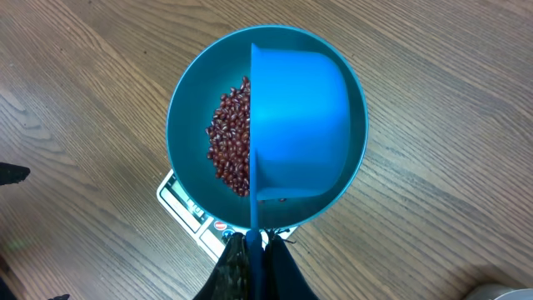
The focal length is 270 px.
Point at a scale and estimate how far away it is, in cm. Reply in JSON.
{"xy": [206, 228], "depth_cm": 31.3}
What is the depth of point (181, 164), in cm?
24.3
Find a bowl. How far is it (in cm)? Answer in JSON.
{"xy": [219, 67], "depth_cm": 25.6}
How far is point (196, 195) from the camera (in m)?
0.232
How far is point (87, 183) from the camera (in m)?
0.376
